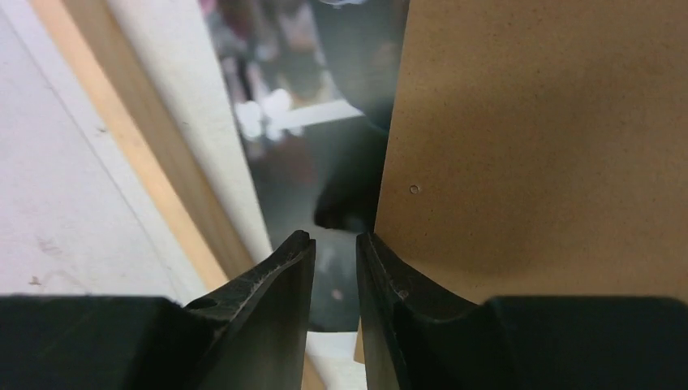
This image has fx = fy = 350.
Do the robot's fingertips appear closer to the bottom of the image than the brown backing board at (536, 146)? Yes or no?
yes
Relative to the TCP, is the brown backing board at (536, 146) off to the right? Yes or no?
yes
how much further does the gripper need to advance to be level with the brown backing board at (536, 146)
approximately 0.4in
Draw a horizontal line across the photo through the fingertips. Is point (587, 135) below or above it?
above
